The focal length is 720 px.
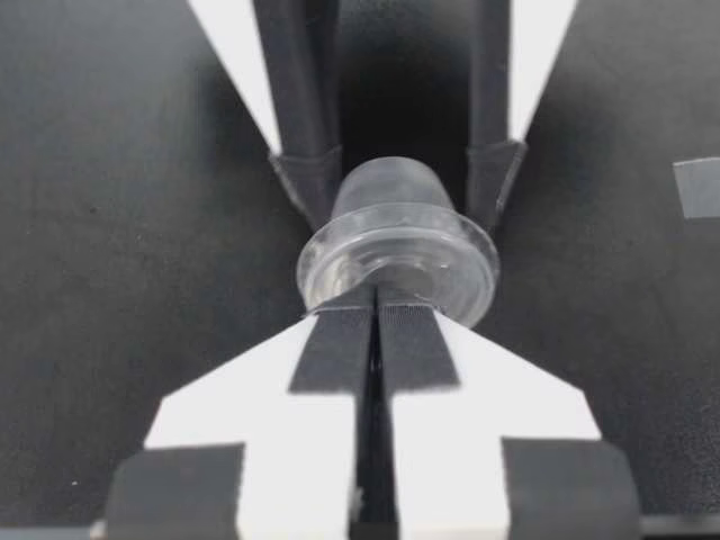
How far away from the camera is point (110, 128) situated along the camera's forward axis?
20.9 centimetres

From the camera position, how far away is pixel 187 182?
20.0 centimetres

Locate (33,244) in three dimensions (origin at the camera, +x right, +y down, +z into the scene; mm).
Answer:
(-96, -6, 196)

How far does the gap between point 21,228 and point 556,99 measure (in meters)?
0.153

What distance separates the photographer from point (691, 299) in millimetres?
179

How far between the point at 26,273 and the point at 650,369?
0.537ft

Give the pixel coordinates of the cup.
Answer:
[397, 242]

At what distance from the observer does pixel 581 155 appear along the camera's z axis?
0.195m

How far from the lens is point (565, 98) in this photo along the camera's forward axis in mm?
203

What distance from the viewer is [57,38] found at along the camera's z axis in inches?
8.75

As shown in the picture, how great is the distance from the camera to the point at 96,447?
0.175 m

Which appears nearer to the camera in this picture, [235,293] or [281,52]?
[281,52]

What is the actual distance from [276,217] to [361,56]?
5.7 centimetres

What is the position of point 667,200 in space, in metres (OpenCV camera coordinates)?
(0.075, -0.017, 0.189)

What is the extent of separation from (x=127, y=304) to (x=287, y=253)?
0.044 meters

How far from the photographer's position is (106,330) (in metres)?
0.186

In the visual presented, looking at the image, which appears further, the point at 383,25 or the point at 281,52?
the point at 383,25
